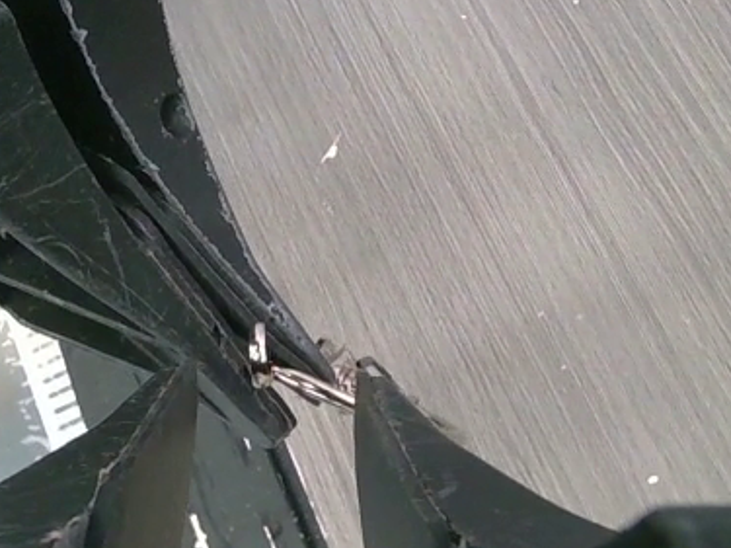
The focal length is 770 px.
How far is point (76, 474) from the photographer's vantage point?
0.282 feet

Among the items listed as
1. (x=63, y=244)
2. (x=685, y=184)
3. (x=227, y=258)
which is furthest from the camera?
(x=685, y=184)

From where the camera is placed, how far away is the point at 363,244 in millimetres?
487

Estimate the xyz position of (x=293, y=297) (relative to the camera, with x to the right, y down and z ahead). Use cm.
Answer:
(-4.6, 1.5, 48.1)

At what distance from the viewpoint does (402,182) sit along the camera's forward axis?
495 millimetres

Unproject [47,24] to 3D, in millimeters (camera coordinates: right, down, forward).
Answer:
(-53, -42, 123)

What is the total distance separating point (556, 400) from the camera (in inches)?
18.27

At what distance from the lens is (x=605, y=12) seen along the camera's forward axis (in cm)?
51.5

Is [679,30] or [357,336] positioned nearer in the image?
[357,336]

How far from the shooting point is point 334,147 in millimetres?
501

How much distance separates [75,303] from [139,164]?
0.043 metres

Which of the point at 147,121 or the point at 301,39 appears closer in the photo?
the point at 147,121

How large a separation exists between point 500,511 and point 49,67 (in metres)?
0.107

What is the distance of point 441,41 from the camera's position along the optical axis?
51.4 cm

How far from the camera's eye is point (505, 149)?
1.632ft

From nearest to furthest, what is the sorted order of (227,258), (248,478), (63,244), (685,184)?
(63,244), (227,258), (248,478), (685,184)

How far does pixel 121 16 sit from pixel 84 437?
6.9 cm

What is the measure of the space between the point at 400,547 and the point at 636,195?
1.437 ft

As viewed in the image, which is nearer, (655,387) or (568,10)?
(655,387)

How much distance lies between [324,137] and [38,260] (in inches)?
13.86

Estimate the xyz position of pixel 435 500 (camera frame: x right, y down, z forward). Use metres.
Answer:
(0.007, 0.024, 0.083)

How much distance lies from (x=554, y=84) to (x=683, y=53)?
8.2 cm

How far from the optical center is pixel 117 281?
0.462 ft
